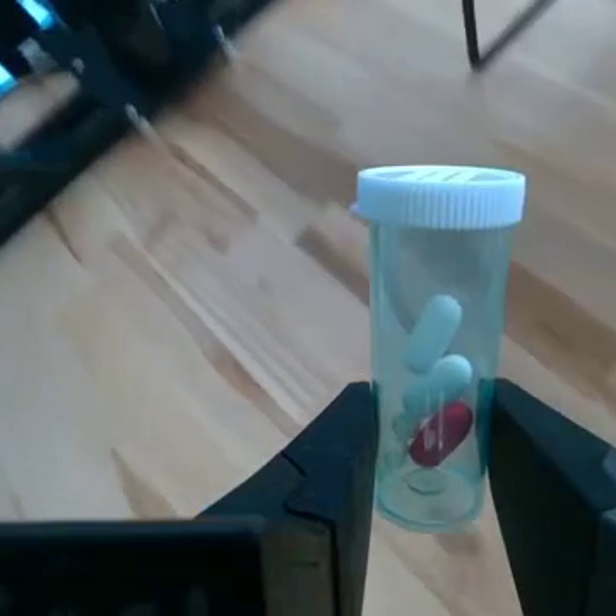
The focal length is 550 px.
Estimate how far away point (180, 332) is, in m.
0.408
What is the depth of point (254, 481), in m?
0.066
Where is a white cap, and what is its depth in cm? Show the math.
Location: (421, 195)
Edges: (358, 197), (524, 197)
Span in pixels = 524 − 358 = 166 px
True span ≈ 2.7 cm
Distance = focal length × true span ÷ span in pixels = 550 × 2.7 ÷ 166 = 8.9 cm
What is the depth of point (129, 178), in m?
0.487
